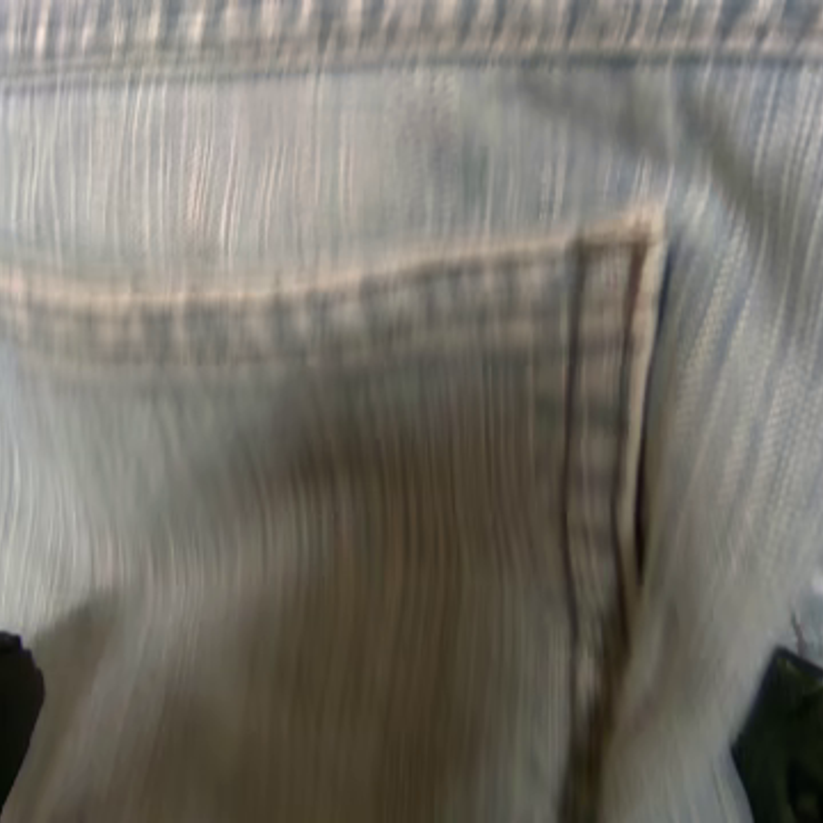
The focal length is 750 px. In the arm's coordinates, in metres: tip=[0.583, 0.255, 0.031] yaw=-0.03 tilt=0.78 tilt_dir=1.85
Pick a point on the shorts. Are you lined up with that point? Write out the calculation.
Shorts: at (270, 458)
Where the gripper would land if lowered vertically: (387, 675)
Offset right in the image: about -0.014 m
Offset up in the image: about 0.029 m
Image right, in the arm's axes = (cos(yaw), sin(yaw)) = (cos(-0.03), sin(-0.03)) = (1.000, -0.030)
Image up, in the arm's axes = (-sin(yaw), cos(yaw)) = (0.030, 1.000)
Move = offset right * image right + offset up * image up = -0.014 * (1.000, -0.030) + 0.029 * (0.030, 1.000) = (-0.013, 0.029) m
Target = tip + move = (0.583, 0.255) + (-0.013, 0.029) = (0.570, 0.284) m
Distance to move = sqrt((-0.013)^2 + 0.029^2) = 0.032 m
Lined up (within 0.02 m)? 0.032 >= 0.02, so no
